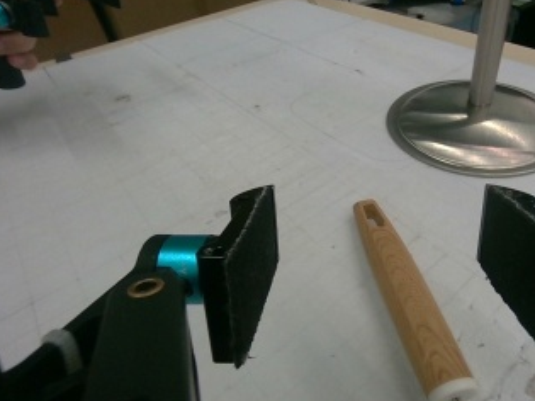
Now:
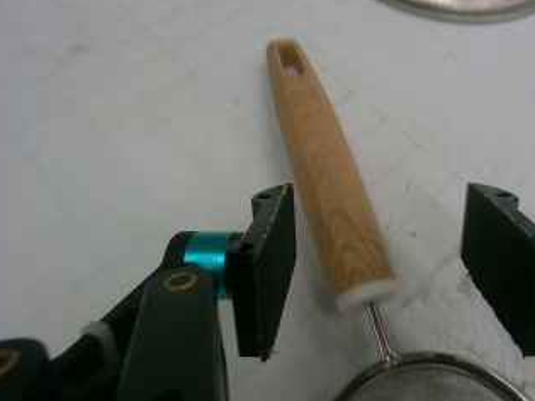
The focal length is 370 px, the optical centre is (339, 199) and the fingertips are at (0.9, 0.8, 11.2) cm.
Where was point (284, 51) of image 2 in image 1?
[366, 208]
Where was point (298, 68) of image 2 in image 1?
[377, 220]
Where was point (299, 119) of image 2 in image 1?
[386, 258]
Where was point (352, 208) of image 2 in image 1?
[432, 322]
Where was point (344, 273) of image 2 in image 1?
[434, 373]
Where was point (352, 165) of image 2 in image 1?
[428, 291]
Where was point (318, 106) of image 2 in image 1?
[398, 247]
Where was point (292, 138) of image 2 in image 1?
[382, 272]
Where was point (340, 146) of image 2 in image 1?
[417, 277]
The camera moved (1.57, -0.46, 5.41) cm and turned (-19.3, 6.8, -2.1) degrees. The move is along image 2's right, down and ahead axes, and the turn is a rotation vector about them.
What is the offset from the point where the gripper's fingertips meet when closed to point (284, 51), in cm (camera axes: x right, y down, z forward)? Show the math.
In image 1: (366, 208)
Lens distortion: small
With the camera's turn undone = (366, 208) rotated by (19.3, -6.8, 2.1) degrees = (324, 80)
Shift in x = 324 - 284 = 40 px
Pixels from centre = 324 - 339 = -15 px
Depth = (focal length * move right - pixels from centre * move ahead) / shift = (370 * 1.57 - (-15) * 5.41) / 40 = (580.9 - (-81.15)) / 40 = 662.05 / 40 = 16.6 cm
Right of the camera = (x - centre x) * depth / focal length = (284 - 339) * 16.6 / 370 = -2.5 cm
Down from the camera = (y - centre y) * depth / focal length = (51 - 199) * 16.6 / 370 = -6.6 cm
Offset = (right, down, depth) - fingertips = (-2.5, -6.6, 16.6) - (0.9, 0.8, 11.2) = (-3.4, -7.4, 5.4) cm
Between the fingers? no
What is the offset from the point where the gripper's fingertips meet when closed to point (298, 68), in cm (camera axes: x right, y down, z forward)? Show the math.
In image 1: (377, 220)
Lens distortion: small
With the camera's turn undone = (377, 220) rotated by (19.3, -6.8, 2.1) degrees = (335, 93)
Shift in x = 335 - 298 = 37 px
Pixels from centre = 335 - 339 = -4 px
Depth = (focal length * move right - pixels from centre * move ahead) / shift = (370 * 1.57 - (-4) * 5.41) / 37 = (580.9 - (-21.64)) / 37 = 602.54 / 37 = 16.3 cm
Right of the camera = (x - centre x) * depth / focal length = (298 - 339) * 16.3 / 370 = -1.8 cm
Down from the camera = (y - centre y) * depth / focal length = (68 - 199) * 16.3 / 370 = -5.8 cm
Offset = (right, down, depth) - fingertips = (-1.8, -5.8, 16.3) - (0.9, 0.8, 11.2) = (-2.7, -6.6, 5.1) cm
Between the fingers? no
